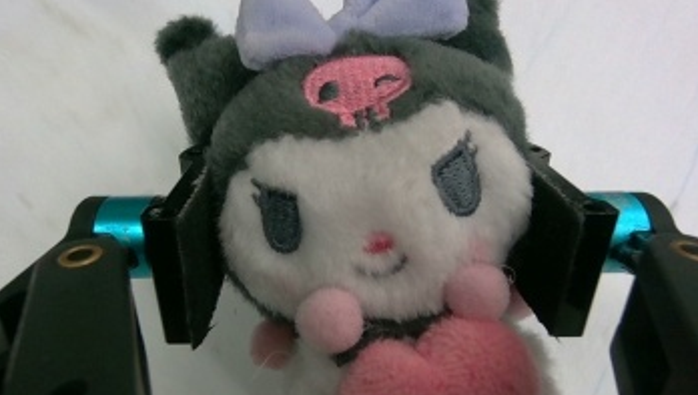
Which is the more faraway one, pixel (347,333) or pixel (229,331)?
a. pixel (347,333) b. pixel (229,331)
b
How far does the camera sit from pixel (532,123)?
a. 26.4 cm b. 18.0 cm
b
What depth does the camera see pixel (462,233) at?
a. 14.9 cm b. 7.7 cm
b
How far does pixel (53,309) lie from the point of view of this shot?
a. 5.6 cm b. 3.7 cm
a
